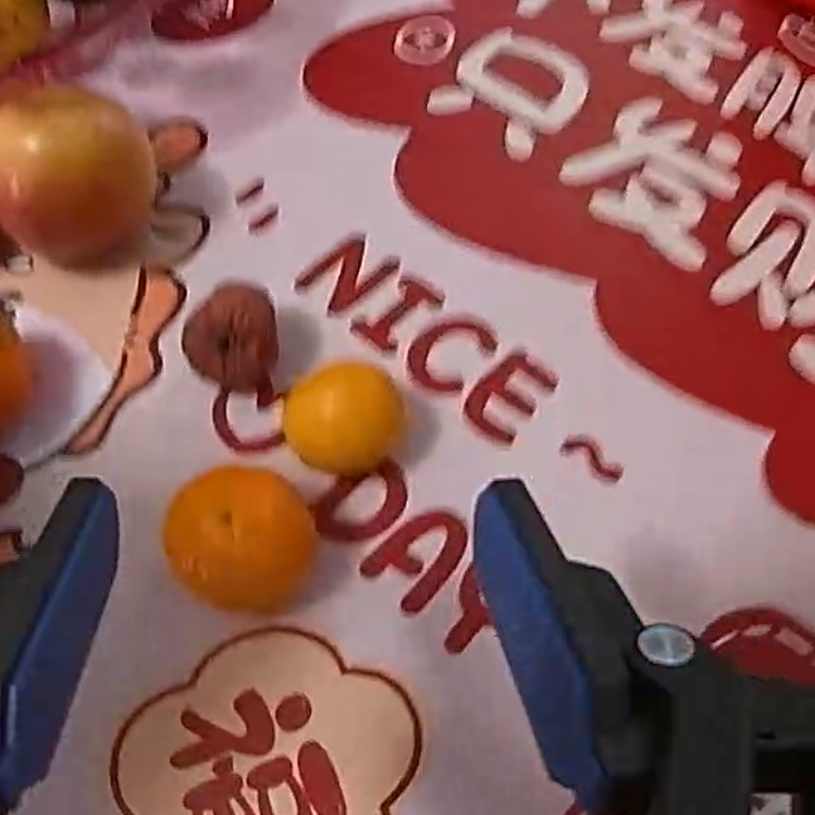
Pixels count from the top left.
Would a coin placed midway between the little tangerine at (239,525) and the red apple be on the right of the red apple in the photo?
yes
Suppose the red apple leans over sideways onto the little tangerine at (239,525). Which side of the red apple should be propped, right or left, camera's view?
right
